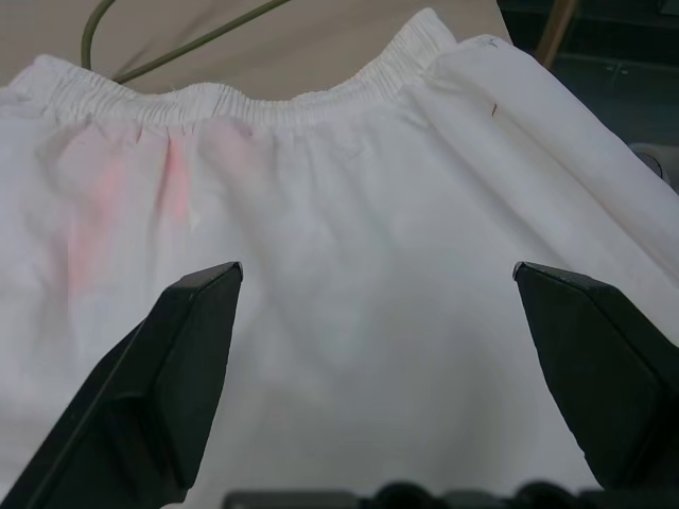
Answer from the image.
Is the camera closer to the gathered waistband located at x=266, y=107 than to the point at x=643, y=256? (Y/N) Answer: N
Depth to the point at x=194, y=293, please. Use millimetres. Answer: 76
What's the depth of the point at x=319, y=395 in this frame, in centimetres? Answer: 17.0
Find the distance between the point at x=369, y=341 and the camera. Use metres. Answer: 0.178
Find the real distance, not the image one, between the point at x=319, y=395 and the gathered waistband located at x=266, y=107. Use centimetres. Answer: 16.8
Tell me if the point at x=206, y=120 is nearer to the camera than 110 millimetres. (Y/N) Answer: N
